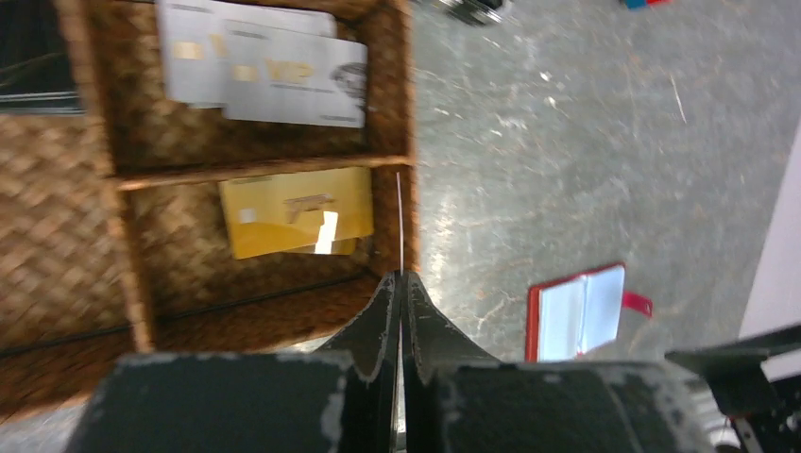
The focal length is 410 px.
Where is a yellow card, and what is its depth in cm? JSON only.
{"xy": [326, 231], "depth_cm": 27.7}
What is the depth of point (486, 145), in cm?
36.3
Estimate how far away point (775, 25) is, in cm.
57.3
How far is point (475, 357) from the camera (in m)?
0.073
